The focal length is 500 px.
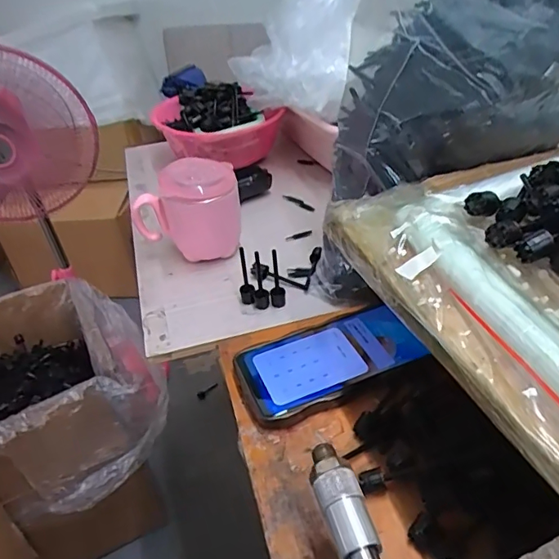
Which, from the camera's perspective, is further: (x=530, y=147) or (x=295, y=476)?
(x=530, y=147)

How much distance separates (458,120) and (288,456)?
278 mm

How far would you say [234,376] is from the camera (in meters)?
0.420

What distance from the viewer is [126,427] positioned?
2.810ft

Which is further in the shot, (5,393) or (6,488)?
(5,393)

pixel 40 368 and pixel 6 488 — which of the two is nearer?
pixel 6 488

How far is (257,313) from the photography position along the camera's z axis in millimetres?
490

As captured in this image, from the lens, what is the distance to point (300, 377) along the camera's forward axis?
401mm

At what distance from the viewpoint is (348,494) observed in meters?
0.260

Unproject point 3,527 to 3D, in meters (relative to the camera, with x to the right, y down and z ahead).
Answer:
(-0.427, 0.384, 0.780)

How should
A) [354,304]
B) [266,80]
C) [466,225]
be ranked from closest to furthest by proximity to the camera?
[466,225], [354,304], [266,80]

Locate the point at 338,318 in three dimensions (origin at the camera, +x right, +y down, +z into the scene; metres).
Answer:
(0.054, 0.035, 0.456)

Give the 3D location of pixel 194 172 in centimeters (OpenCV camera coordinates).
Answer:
(-8.5, -10.7, 50.4)

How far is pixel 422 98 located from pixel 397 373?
0.703 ft

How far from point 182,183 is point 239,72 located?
0.215 meters

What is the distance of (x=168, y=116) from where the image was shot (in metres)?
0.741

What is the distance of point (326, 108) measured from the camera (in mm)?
608

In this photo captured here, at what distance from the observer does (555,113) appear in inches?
15.07

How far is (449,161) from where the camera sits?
1.317 ft

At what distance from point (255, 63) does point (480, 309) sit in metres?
0.477

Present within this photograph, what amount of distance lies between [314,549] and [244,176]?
19.18 inches

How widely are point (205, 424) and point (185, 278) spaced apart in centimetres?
81.7

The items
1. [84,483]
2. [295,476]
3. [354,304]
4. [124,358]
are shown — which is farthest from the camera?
[124,358]
